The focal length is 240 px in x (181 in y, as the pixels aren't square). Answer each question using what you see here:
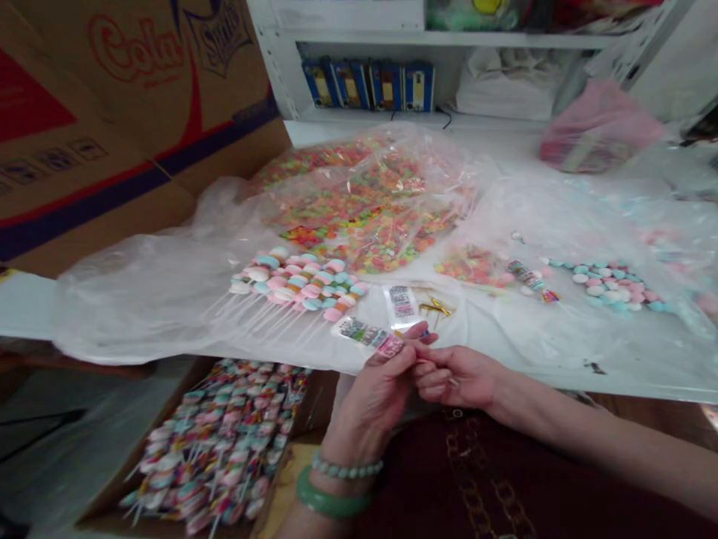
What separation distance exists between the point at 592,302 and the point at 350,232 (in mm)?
516

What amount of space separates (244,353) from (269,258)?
198 mm

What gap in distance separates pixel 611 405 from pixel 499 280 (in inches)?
28.43

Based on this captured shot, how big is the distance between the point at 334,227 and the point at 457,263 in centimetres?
30.4

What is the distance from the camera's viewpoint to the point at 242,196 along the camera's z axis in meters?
0.585

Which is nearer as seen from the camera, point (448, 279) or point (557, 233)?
point (557, 233)

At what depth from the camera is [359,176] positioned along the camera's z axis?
0.575 m

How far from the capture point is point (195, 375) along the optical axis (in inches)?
26.69

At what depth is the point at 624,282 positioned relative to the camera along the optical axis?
33.6cm

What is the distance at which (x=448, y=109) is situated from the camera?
3.268 ft

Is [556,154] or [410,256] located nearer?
[410,256]

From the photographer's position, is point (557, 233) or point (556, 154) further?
point (556, 154)

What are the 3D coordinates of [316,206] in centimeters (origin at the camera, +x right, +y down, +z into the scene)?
(-9.3, -19.8, 60.5)

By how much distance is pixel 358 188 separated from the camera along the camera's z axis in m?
0.588

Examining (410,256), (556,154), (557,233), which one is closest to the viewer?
(557,233)

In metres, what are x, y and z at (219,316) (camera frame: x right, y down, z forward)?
(-0.213, 0.100, 0.449)

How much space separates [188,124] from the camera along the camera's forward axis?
1.765 feet

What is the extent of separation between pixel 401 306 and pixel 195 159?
1.905 ft

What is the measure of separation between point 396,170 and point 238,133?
0.383 metres

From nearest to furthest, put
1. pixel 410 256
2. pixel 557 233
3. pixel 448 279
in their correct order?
pixel 557 233 → pixel 448 279 → pixel 410 256

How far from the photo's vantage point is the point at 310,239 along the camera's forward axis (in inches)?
21.61

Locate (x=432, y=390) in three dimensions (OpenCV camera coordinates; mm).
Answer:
(79, 174, 248)

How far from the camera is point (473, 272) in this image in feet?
1.327
